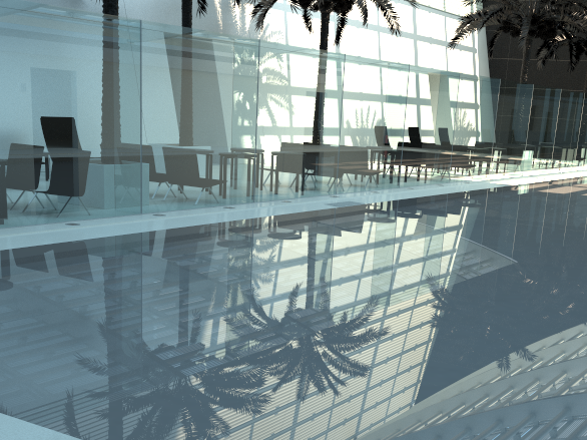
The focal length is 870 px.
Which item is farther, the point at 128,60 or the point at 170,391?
the point at 128,60

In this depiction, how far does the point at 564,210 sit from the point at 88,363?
1371 centimetres

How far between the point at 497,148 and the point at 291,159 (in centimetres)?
1059

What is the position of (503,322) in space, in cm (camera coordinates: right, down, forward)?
(183, 88, 753)

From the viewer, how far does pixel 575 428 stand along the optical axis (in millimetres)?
4900

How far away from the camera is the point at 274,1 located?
2532 cm

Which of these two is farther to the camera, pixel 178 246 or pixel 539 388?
pixel 178 246

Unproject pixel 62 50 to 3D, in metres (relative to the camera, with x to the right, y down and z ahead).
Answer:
(-2.89, -2.07, 11.62)

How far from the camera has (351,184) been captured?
720 inches

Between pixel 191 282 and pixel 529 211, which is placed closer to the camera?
pixel 191 282

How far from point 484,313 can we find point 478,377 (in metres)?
2.09

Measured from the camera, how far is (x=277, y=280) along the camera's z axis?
8.89 metres

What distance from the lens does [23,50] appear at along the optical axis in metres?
11.1

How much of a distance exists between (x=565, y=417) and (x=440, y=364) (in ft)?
3.90

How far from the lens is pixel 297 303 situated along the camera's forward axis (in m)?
7.86

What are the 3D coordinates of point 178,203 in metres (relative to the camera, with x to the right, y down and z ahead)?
(-1.76, -0.22, 13.77)

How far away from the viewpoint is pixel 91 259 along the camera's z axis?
9.51 metres

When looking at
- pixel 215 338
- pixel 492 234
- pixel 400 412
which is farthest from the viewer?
pixel 492 234

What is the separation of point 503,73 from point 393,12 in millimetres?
17478

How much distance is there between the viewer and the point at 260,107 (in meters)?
15.3

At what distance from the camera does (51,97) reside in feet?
37.8

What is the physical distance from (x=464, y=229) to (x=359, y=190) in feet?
16.4

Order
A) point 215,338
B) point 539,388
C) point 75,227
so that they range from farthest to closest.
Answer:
point 75,227 > point 215,338 > point 539,388
